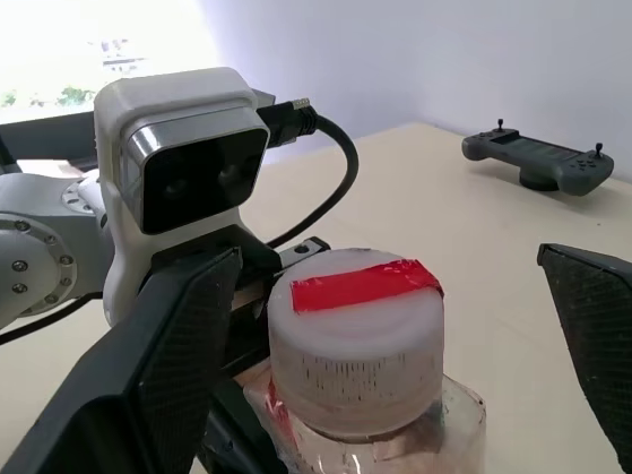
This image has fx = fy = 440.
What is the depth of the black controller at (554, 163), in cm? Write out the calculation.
Real size ~ 19.5 cm
Opposite edges: (464, 141), (608, 176)
Apparent size = sqrt((608 - 464)**2 + (176 - 141)**2) = 148 px
Distance = focal length * real size / apparent size = 440 * 19.5 / 148 = 58.0 cm
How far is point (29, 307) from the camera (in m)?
0.21
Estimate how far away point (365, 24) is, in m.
0.87
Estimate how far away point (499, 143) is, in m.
0.63
